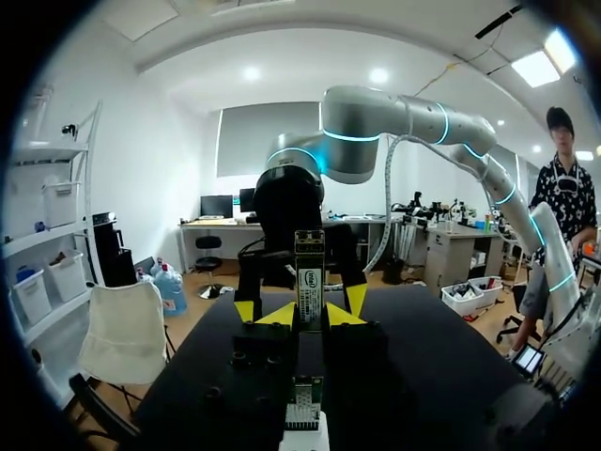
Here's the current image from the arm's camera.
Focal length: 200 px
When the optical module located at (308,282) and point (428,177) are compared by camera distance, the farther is point (428,177).
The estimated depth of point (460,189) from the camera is 2.54m.
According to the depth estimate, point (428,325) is 0.38m from the camera.
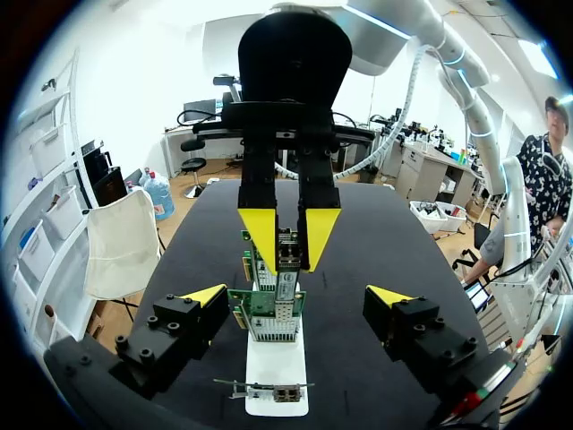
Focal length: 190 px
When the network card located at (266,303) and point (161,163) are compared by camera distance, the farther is point (161,163).
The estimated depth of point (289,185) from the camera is 0.62m.
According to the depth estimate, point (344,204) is 0.54m from the camera.
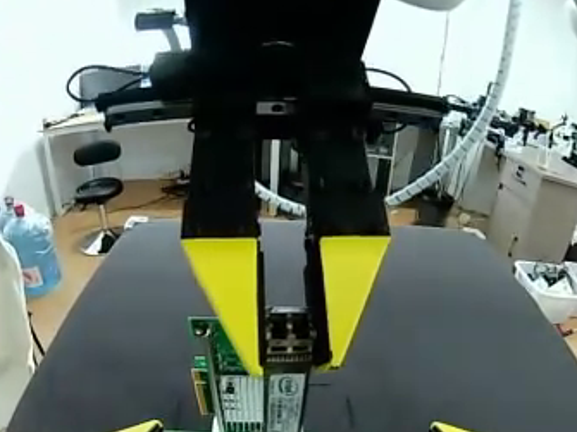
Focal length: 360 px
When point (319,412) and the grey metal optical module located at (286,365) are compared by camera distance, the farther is point (319,412).
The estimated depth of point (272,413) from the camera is 0.12m.
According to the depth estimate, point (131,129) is 2.93m from the camera.
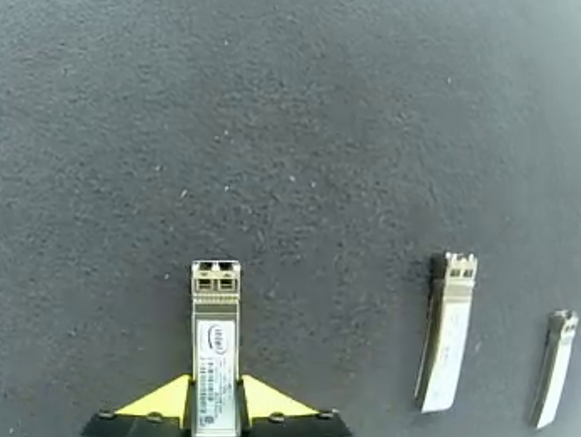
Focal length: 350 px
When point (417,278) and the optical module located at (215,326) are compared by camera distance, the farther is point (417,278).
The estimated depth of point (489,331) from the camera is 0.12m.
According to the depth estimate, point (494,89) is 0.14m from the camera.
